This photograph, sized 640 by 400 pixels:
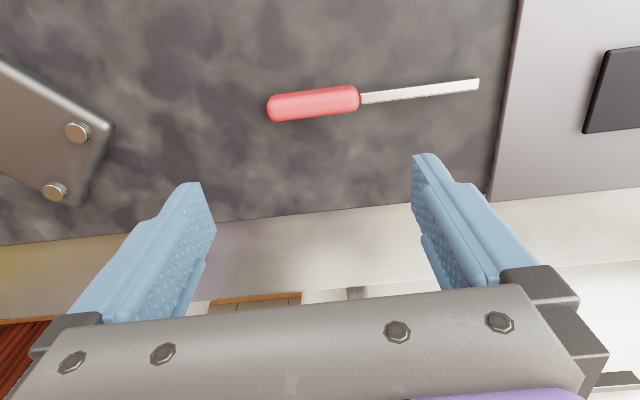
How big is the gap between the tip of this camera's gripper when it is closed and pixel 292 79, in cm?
16.7

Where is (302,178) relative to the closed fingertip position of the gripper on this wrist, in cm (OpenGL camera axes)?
(-1.2, 1.9, -18.1)

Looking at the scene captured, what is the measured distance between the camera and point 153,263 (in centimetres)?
10.3

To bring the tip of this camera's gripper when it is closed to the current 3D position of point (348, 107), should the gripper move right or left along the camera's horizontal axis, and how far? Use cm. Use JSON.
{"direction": "right", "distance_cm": 3.0}

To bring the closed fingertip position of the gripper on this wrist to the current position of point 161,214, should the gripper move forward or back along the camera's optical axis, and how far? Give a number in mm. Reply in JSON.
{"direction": "back", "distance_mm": 27}

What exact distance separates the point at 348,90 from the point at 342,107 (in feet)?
0.05

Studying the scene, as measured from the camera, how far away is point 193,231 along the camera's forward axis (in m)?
0.14

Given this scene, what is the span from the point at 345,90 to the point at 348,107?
0.046ft

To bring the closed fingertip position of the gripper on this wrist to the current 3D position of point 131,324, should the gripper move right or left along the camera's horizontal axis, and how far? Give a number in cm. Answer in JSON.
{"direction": "left", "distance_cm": 3.4}

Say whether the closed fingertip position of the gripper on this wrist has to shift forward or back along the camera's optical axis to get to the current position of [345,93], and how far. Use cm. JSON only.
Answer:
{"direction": "forward", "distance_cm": 12.1}

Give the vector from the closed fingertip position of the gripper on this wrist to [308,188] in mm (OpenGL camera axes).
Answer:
(-6, 9, -187)

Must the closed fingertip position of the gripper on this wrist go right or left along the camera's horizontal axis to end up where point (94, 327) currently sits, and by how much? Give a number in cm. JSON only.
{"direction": "left", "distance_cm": 4.2}

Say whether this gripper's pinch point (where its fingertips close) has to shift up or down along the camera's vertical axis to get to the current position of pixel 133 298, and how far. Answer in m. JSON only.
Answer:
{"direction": "down", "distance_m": 0.030}

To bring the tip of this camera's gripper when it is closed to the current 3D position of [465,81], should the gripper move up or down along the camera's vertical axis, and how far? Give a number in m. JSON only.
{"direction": "up", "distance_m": 0.096}

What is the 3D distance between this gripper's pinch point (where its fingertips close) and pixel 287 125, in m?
0.17

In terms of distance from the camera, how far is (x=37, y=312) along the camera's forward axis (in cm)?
44.4

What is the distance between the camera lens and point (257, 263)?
0.40 metres

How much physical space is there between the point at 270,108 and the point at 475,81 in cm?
17.2

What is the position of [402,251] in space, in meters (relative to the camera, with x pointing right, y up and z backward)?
(0.099, -0.062, -0.395)

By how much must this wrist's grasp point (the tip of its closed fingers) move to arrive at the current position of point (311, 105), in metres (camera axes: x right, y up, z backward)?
(-0.002, 0.077, -0.123)
